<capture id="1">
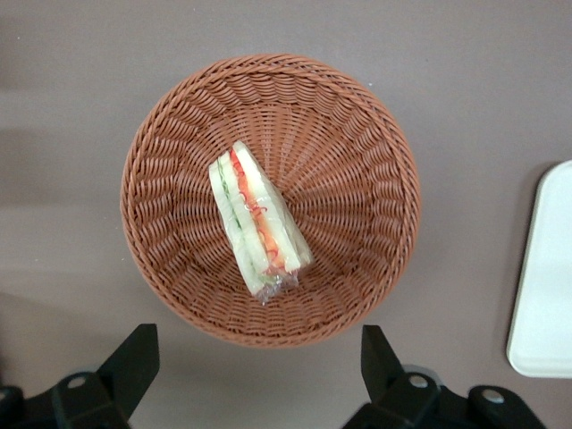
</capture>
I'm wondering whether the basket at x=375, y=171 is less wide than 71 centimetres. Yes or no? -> Yes
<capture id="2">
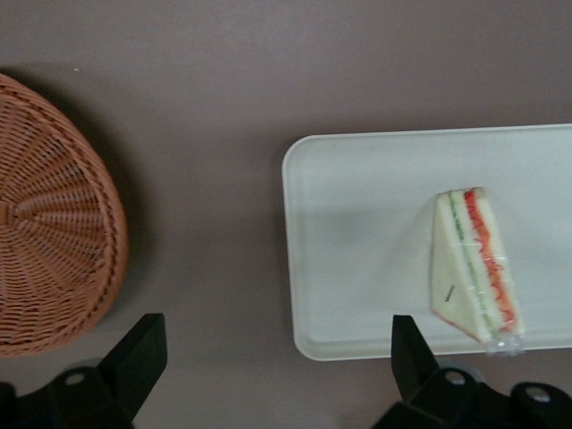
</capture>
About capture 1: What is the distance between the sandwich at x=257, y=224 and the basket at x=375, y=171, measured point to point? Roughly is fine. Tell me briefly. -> That's roughly 14 centimetres.
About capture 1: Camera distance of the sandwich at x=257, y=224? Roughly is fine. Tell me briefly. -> It's about 29 centimetres away.
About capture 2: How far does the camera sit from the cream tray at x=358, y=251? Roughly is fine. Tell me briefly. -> Depth: 42 centimetres.
